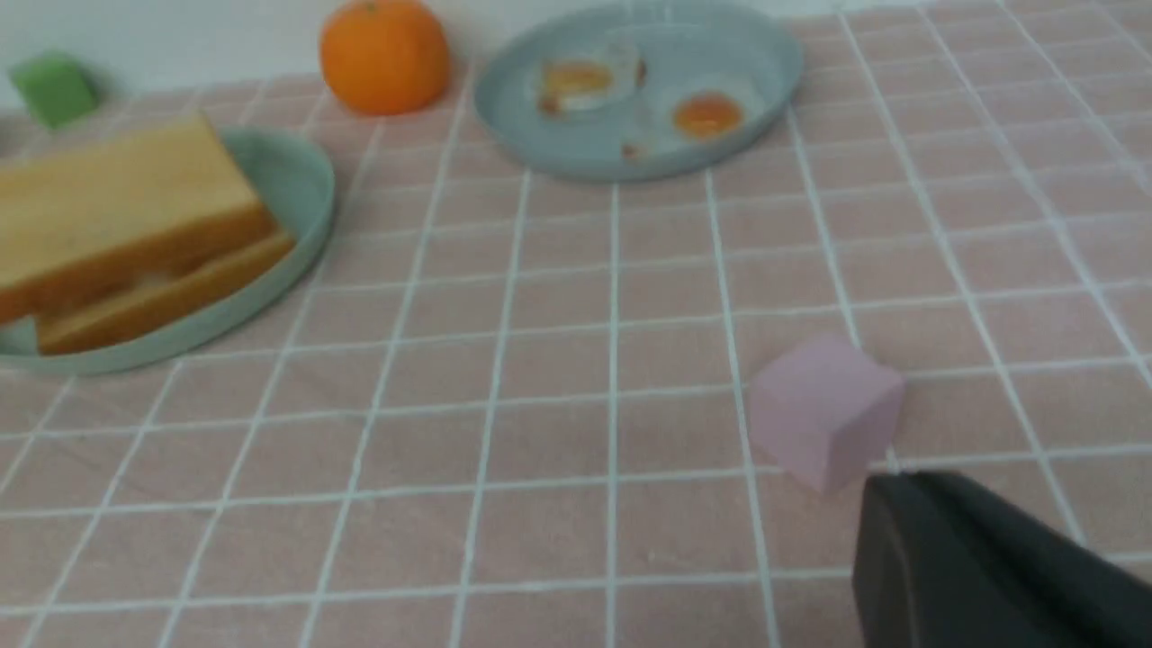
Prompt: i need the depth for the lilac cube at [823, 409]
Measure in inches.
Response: 10.0 inches.

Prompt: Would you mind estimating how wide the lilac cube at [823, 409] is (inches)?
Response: 2.0 inches.

